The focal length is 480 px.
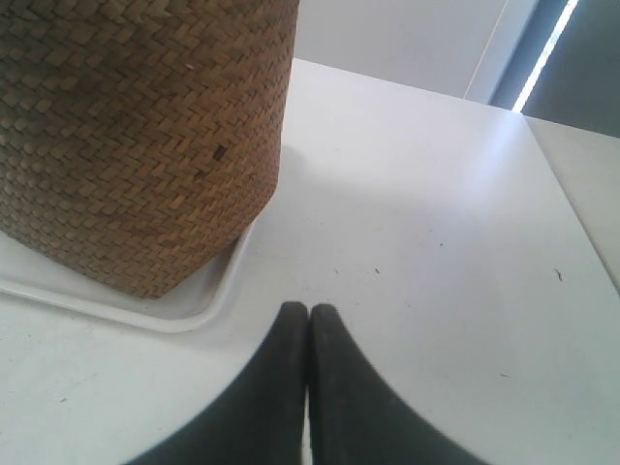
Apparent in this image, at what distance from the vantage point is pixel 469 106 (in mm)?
683

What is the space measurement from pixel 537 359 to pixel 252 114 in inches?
10.03

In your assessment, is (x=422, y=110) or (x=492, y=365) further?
(x=422, y=110)

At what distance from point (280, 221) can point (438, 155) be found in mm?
239

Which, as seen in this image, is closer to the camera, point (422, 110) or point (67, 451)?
point (67, 451)

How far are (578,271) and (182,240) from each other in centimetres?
34.6

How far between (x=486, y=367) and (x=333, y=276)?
120 millimetres

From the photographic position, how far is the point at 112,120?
21.5 cm

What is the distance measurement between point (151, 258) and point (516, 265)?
0.30m

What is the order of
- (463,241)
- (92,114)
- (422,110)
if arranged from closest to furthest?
(92,114) < (463,241) < (422,110)

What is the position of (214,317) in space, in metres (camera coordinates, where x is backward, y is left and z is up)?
(-0.309, 0.061, -0.067)

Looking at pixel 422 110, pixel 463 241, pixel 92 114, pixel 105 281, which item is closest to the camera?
pixel 92 114

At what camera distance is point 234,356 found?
0.29 m

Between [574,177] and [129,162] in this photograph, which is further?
[574,177]

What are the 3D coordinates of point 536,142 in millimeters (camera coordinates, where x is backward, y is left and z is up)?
(-629, -297, 93)

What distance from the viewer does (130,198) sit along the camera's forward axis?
24.5 centimetres

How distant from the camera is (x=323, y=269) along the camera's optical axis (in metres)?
0.36

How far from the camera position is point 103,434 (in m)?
0.24

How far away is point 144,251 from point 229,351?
0.258ft

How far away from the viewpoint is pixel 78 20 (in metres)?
0.18

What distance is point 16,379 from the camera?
253mm

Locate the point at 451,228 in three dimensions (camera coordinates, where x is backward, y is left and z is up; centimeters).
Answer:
(-44.0, -13.2, -1.3)

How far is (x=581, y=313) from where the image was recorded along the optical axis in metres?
0.38
